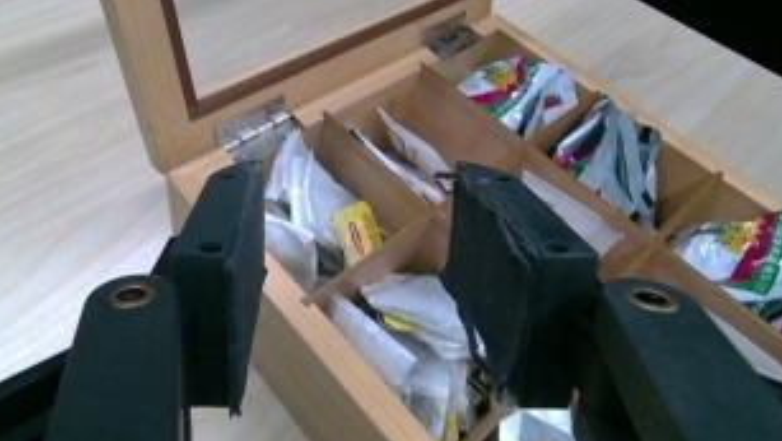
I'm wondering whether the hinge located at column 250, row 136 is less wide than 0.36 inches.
no
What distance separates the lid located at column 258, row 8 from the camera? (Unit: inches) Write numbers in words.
ten inches
